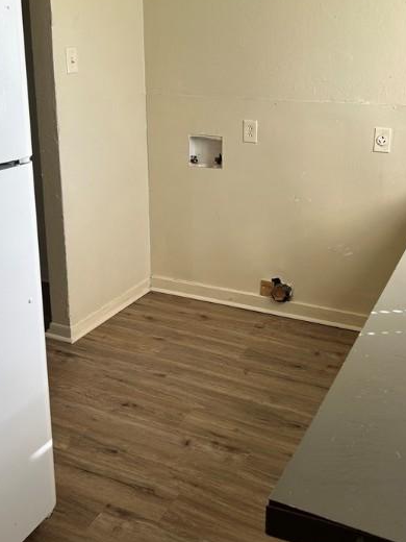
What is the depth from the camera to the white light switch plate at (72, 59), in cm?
271.1
